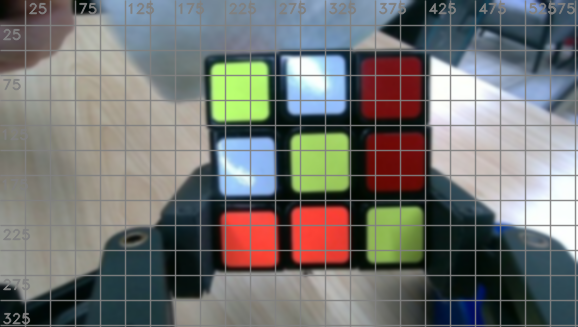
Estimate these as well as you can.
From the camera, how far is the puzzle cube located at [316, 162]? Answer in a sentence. In this image, the depth of the puzzle cube located at [316, 162] is roughly 7.9 centimetres.
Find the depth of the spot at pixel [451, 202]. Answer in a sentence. The spot at pixel [451, 202] appears at a camera distance of 7.4 centimetres.
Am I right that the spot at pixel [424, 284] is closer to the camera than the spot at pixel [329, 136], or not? No.
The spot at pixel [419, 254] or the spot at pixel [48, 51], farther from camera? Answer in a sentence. Comparing how far the spot at pixel [419, 254] and the spot at pixel [48, 51] are from the camera, the farther is the spot at pixel [48, 51].
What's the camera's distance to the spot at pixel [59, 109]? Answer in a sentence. Looking through the camera, the spot at pixel [59, 109] is about 23.9 centimetres away.
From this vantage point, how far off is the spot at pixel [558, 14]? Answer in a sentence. Looking through the camera, the spot at pixel [558, 14] is about 236.4 centimetres away.
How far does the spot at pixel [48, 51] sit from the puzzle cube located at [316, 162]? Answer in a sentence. The Euclidean distance from the puzzle cube located at [316, 162] to the spot at pixel [48, 51] measures 14.2 centimetres.
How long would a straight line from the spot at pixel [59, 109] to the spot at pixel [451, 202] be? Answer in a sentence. In the real scene, the spot at pixel [59, 109] and the spot at pixel [451, 202] are separated by 28.6 centimetres, point to point.
